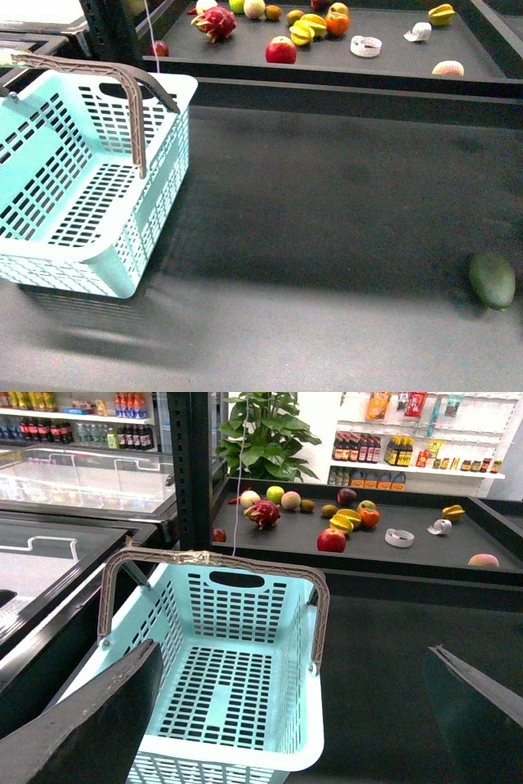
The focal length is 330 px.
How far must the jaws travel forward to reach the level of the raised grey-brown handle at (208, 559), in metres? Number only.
0.289
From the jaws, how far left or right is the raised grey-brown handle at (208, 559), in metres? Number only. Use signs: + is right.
-0.072
